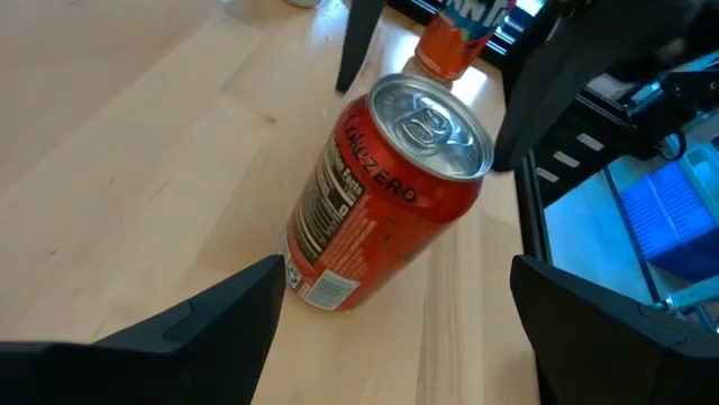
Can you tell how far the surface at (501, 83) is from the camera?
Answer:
49.9 cm
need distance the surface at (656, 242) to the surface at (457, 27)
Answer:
235.2 cm
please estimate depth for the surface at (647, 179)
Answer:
230.6 cm
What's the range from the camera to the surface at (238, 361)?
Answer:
7.9 cm
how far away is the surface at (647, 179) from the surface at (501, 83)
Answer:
243.6 cm
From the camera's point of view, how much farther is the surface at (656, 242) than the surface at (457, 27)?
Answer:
168.9 cm
